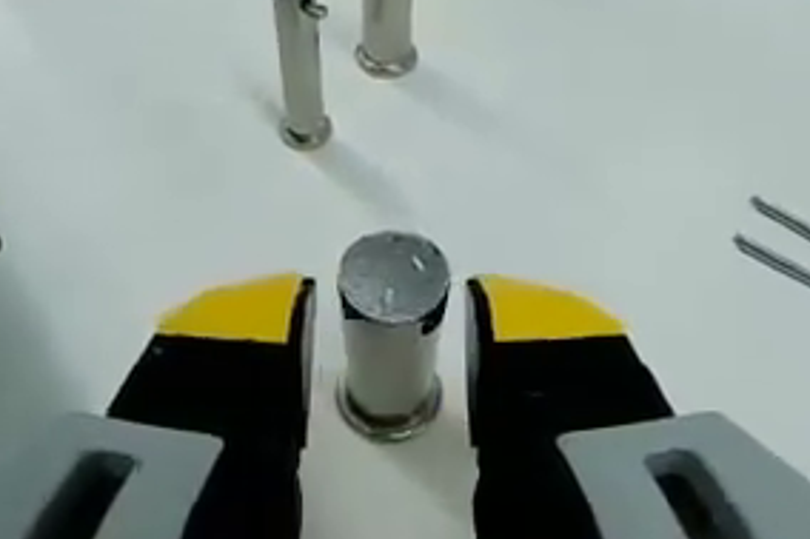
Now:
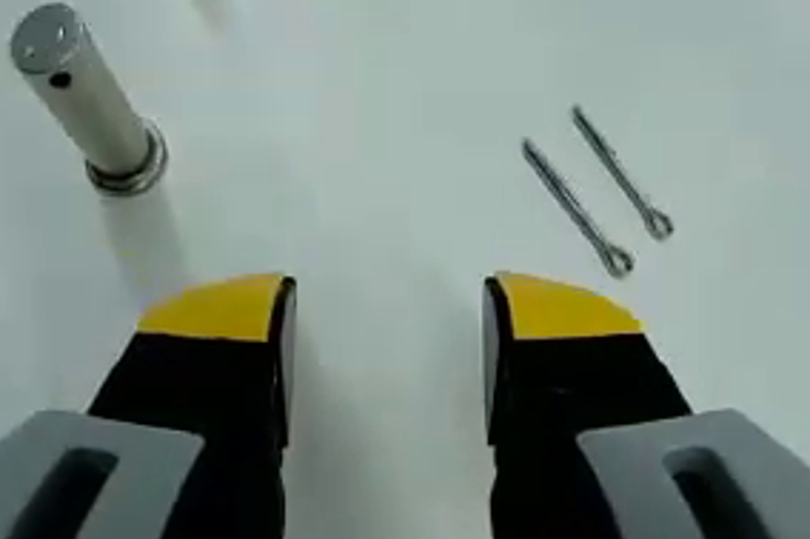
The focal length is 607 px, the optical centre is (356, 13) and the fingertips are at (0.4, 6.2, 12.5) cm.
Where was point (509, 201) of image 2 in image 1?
[749, 288]
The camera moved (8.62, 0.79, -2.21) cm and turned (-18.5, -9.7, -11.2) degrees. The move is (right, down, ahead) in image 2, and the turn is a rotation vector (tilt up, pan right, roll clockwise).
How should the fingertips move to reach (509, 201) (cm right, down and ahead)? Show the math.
Match in image 1: (749, 288)
Lens distortion: too large to triangulate
Estimated depth ~ 16.8 cm
Right of the camera ~ 4.5 cm
Down from the camera ~ 5.5 cm
From the fingertips = (right, down, depth) - fingertips = (4.5, 5.5, 16.8) - (0.4, 6.2, 12.5) = (4.1, -0.7, 4.3) cm
Would the fingertips close on that exact spot? no
